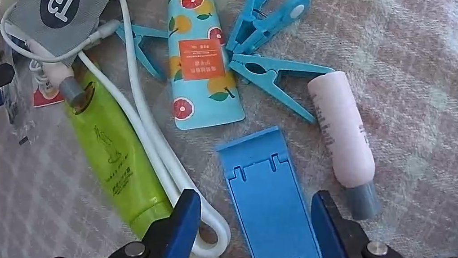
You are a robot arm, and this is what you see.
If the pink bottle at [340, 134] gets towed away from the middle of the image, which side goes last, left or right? left
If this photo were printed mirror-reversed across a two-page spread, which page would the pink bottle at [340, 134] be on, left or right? left
